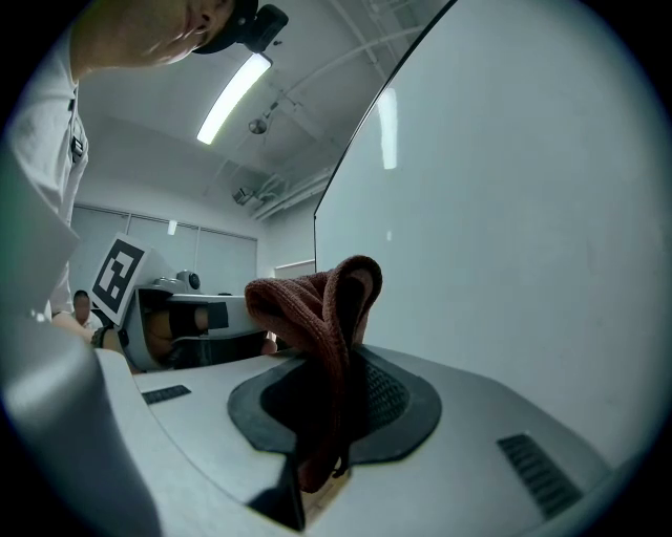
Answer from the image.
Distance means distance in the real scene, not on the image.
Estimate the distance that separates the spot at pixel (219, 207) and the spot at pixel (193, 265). About 4.3 feet
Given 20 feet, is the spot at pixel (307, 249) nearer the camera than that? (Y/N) Y
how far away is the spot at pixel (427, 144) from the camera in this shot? About 0.7 feet
